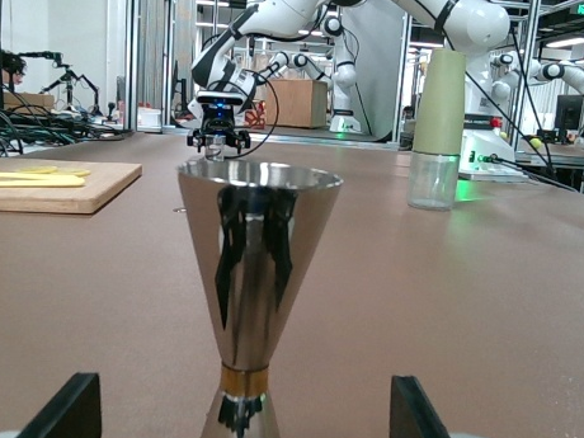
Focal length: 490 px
1. How far would the fingers have to move in a straight line to touch the metal jigger?
roughly 2.9 in
